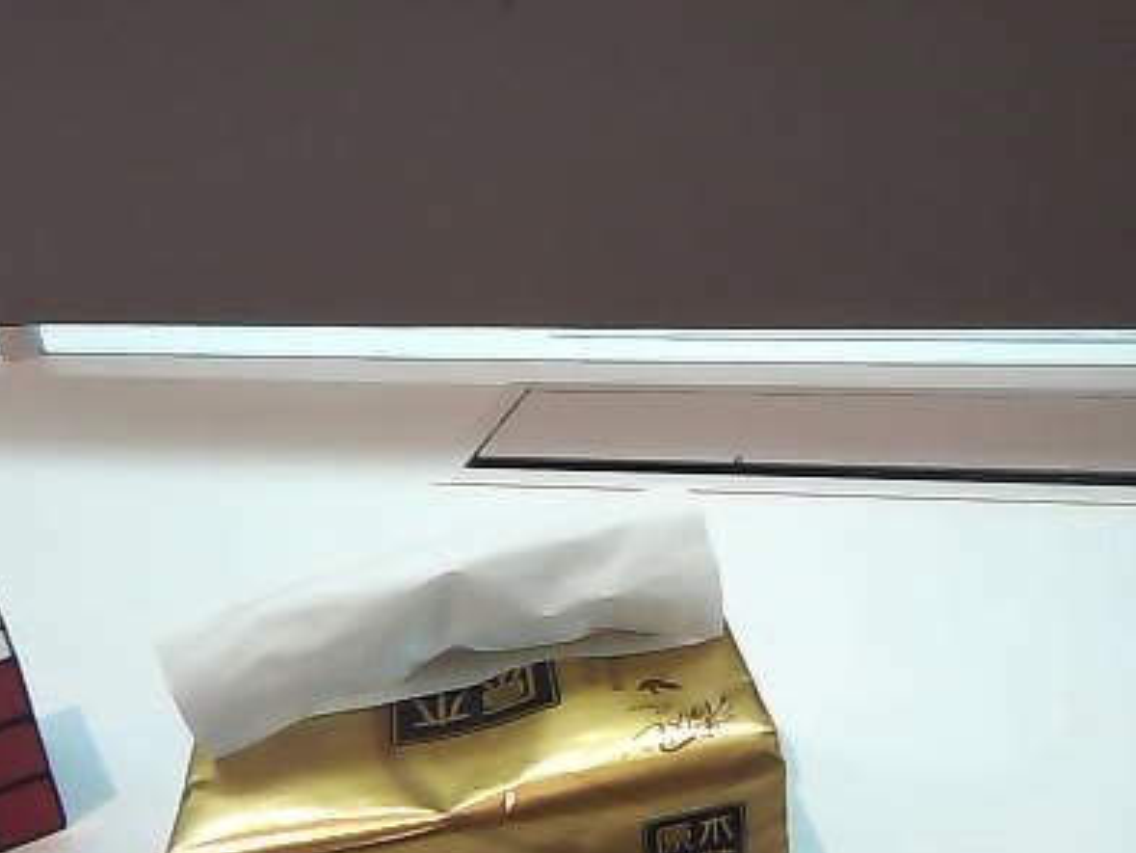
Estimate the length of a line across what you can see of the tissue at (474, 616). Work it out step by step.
Physical size ≈ 12.8 cm
Edge pixels: (171, 688), (716, 559)
Apparent size = √((716 - 171)² + (688 - 559)²) = 560 px
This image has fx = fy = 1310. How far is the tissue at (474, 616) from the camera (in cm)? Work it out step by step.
Depth = focal length × physical size / apparent size = 1310 × 12.8 / 560 = 29.9 cm
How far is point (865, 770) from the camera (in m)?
0.38
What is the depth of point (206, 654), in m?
0.29
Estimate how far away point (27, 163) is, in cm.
69.0
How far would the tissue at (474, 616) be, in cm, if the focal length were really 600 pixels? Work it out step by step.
Depth = focal length × physical size / apparent size = 600 × 12.8 / 560 = 13.7 cm
